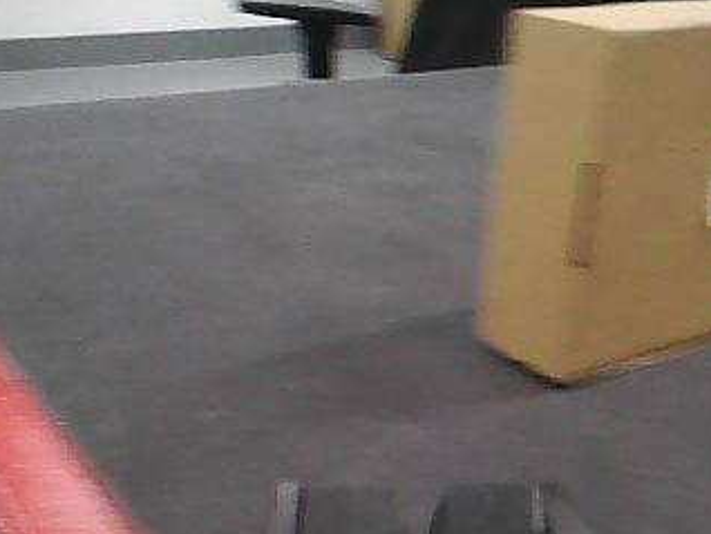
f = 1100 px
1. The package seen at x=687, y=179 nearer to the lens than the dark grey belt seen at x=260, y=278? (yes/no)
yes
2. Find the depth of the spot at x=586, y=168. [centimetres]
45.0 centimetres
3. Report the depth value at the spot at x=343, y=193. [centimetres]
72.9 centimetres
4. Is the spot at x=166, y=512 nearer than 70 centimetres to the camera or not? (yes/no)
yes
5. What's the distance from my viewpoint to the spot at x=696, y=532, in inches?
15.8 inches
